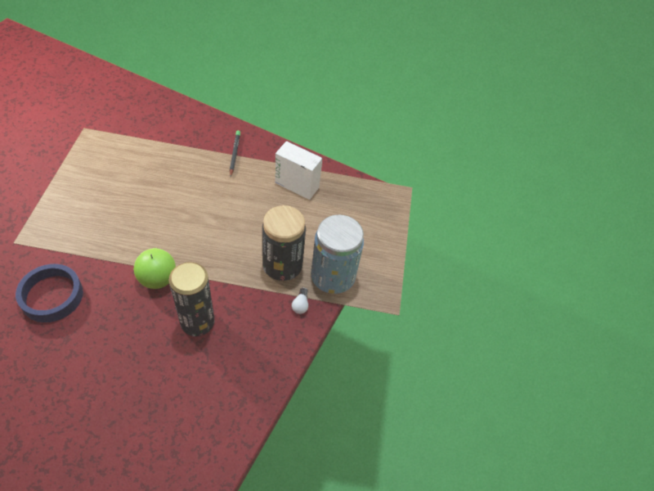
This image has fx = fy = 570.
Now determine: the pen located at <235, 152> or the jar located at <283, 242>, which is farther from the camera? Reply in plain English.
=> For the pen located at <235, 152> versus the jar located at <283, 242>, the deeper object is the pen.
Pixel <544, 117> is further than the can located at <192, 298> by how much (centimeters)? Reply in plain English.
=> Compared with the can located at <192, 298>, pixel <544, 117> is farther from the lens by 148.9 centimeters.
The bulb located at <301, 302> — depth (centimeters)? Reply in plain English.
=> From the viewpoint of this photo, the bulb located at <301, 302> is 90.2 centimeters away.
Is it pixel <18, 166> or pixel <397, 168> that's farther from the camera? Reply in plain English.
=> Between pixel <18, 166> and pixel <397, 168>, the greater distance from the camera belongs to pixel <397, 168>.
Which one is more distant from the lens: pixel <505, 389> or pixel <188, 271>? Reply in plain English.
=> Comparing pixel <188, 271> and pixel <505, 389>, the more distant object is pixel <505, 389>.
